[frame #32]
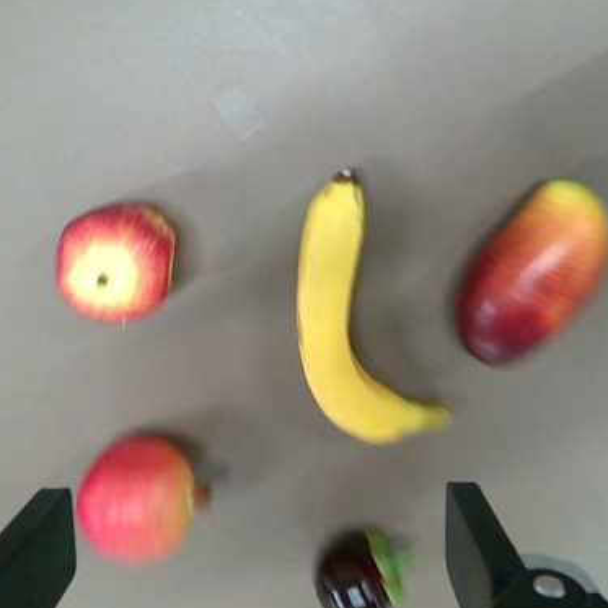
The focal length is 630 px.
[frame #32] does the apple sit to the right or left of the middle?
left
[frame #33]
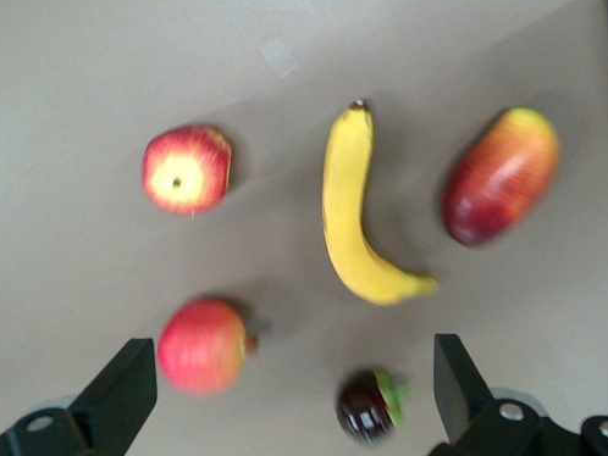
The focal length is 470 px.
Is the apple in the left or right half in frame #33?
left
